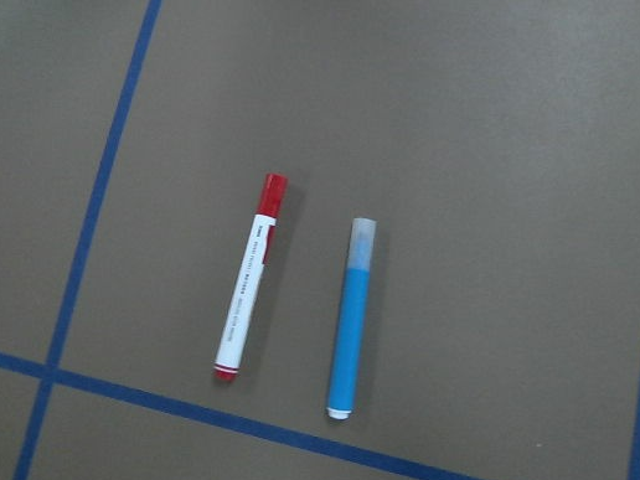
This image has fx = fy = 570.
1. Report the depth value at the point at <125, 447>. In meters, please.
0.401 meters
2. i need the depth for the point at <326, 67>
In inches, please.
16.6 inches
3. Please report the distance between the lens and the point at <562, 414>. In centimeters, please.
36.6 centimeters
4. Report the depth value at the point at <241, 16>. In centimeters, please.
43.7 centimeters
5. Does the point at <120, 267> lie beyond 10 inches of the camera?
Yep
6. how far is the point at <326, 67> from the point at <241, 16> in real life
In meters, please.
0.080 meters
